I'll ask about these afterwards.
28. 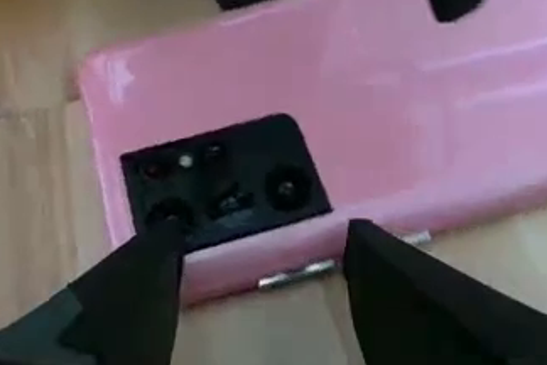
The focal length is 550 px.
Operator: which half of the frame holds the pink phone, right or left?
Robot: right
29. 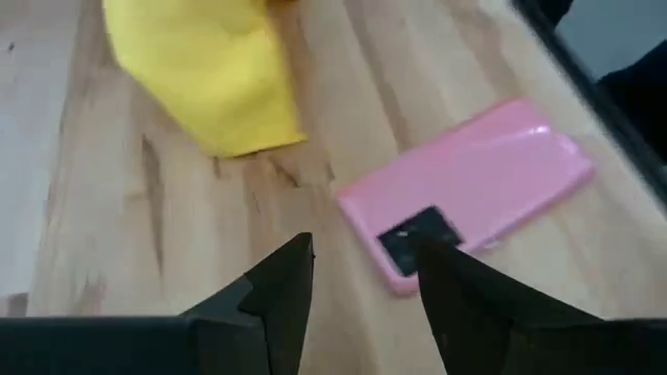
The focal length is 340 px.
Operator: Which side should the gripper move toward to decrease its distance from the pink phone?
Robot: right
